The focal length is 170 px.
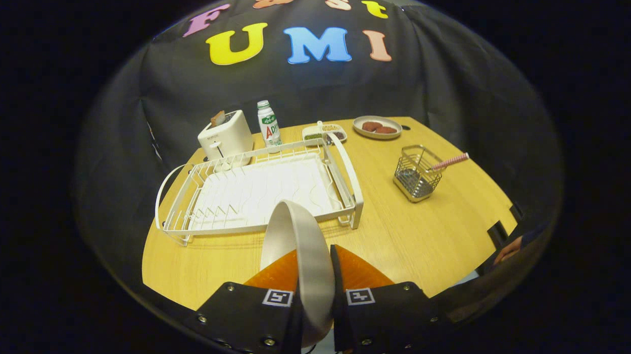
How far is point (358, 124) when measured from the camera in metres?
0.62

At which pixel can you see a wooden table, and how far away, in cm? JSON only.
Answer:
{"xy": [397, 237], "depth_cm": 23.6}

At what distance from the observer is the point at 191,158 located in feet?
2.02

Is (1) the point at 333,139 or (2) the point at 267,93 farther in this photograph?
(2) the point at 267,93

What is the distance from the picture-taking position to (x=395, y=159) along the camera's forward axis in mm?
418

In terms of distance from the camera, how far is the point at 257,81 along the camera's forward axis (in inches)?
25.25

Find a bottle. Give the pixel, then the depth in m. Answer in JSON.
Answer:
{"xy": [269, 125], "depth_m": 0.451}

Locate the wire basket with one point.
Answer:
(415, 174)

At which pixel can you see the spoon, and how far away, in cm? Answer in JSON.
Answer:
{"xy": [450, 161], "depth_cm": 21.6}

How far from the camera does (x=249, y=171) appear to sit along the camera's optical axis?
17.13 inches

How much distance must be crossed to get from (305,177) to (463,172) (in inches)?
17.63

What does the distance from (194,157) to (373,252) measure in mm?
799

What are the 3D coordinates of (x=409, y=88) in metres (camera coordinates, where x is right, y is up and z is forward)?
(0.615, 0.690, 0.819)

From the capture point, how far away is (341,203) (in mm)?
311

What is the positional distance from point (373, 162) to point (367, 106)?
2.130 ft

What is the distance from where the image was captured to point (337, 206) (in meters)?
0.31

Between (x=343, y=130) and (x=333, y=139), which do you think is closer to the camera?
(x=333, y=139)

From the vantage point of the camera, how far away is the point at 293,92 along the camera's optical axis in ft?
2.39

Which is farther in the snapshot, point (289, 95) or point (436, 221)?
point (289, 95)

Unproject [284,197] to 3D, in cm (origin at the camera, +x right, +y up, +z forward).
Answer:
(-6.5, -4.9, 34.2)

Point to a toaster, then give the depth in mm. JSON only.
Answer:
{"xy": [226, 136], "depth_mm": 380}

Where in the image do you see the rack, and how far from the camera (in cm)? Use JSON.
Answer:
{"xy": [256, 191], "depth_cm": 36.6}

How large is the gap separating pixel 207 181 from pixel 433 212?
0.57 m
